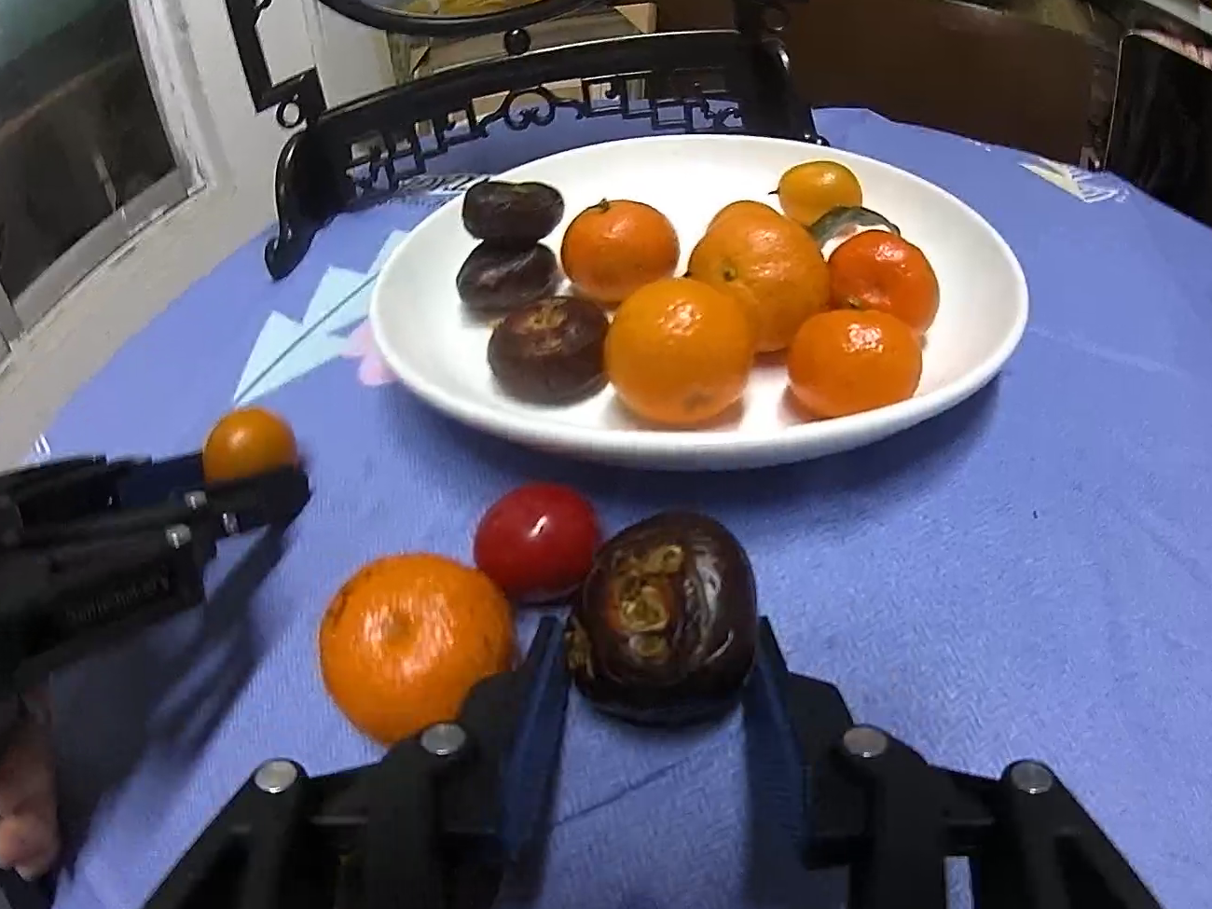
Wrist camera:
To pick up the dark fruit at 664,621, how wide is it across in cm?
Something like 3.8 cm.
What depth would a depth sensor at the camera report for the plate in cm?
Close to 19.6 cm.
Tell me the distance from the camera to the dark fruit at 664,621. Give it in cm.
Looks like 10.7 cm.
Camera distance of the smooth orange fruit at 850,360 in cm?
13.7 cm.
